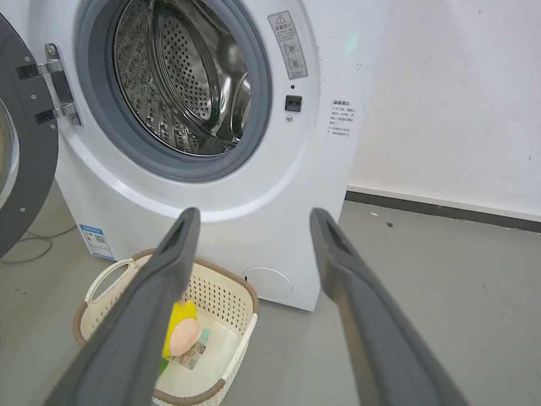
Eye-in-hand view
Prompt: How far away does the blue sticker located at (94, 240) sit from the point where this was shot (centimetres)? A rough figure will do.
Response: 67 cm

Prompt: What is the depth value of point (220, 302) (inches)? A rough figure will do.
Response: 23 in

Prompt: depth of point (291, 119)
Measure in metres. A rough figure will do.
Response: 0.41 m

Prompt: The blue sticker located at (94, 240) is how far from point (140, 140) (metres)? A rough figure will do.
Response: 0.33 m

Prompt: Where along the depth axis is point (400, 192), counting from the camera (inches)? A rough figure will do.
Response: 38 in

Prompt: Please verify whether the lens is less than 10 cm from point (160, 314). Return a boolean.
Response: true

